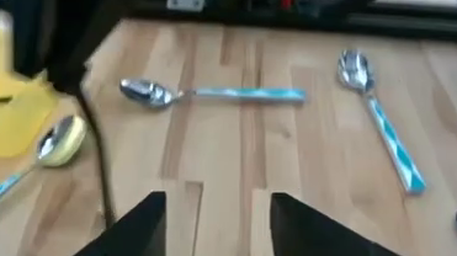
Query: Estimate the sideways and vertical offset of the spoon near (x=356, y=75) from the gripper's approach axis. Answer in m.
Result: 0.187 m right, 0.032 m down
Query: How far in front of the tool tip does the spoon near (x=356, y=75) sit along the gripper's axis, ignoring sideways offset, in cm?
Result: 35.8 cm
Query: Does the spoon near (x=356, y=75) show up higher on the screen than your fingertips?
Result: yes
